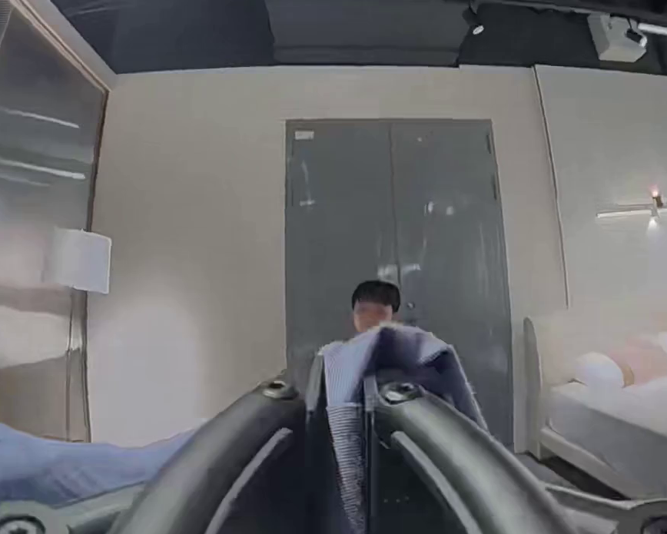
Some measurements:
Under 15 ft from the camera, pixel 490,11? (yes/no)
Yes
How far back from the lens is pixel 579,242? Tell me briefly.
Depth: 9.1 ft.
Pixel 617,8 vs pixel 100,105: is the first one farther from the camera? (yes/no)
No
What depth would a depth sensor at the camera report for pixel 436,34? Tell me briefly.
Around 8.3 ft.
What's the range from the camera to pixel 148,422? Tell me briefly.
Maybe 8.7 ft.
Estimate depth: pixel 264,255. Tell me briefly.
Around 9.1 ft.
